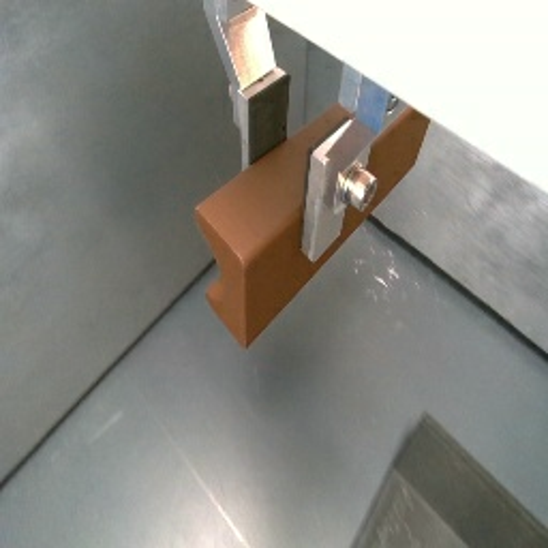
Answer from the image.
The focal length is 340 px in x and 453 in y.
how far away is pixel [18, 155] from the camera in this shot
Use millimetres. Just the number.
238
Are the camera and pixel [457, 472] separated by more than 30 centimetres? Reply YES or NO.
NO
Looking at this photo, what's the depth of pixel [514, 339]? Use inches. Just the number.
11.8
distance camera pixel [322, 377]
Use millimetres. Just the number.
285
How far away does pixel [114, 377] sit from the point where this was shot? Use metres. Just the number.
0.283
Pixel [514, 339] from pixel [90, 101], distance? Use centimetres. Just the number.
39.3
